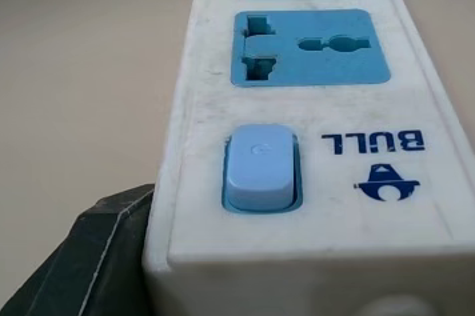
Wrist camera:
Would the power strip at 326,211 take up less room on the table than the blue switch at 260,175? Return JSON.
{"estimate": "no"}
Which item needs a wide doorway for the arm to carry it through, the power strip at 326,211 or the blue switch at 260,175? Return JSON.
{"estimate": "the power strip"}
